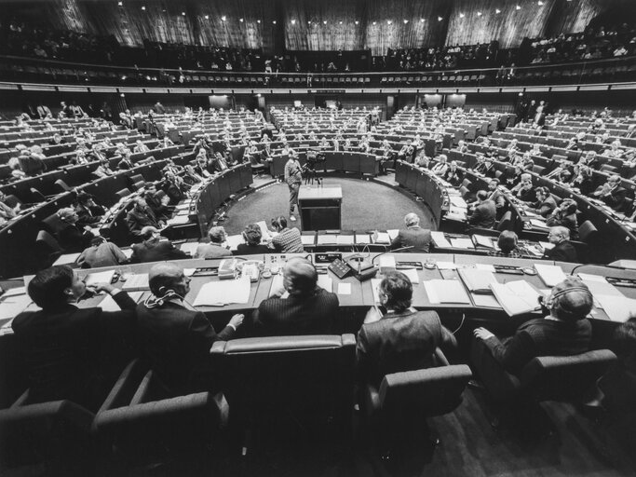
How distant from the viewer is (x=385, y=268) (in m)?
3.07

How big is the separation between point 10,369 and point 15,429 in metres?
1.48

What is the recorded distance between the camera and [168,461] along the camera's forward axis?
211 cm

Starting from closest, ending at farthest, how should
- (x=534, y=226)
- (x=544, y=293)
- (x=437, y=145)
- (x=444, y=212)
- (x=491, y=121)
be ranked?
(x=544, y=293) < (x=534, y=226) < (x=444, y=212) < (x=437, y=145) < (x=491, y=121)

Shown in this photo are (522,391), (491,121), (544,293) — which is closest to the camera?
(522,391)

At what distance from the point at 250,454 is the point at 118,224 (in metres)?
4.66

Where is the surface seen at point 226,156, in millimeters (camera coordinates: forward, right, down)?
(11574, -3546, -3202)

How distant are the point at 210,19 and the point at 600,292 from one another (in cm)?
2707

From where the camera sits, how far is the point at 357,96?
24.0 metres

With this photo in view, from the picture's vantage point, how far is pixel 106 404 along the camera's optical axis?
1.81m

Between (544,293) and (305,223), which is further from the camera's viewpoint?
(305,223)

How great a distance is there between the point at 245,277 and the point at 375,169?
9.30 metres

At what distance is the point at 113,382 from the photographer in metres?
2.39

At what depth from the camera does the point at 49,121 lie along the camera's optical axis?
13.5 m

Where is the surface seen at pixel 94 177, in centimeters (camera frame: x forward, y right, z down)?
(829, -623, -170)

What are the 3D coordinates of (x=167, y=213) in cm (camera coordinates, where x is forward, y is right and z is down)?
(650, -330, -54)

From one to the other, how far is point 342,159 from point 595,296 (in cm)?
1001

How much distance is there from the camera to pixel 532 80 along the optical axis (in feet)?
57.4

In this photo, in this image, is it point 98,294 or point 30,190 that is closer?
point 98,294

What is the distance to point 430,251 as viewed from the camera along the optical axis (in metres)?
4.01

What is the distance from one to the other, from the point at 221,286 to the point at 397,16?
1067 inches

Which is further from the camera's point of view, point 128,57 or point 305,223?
point 128,57

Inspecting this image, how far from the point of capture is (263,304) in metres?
2.10
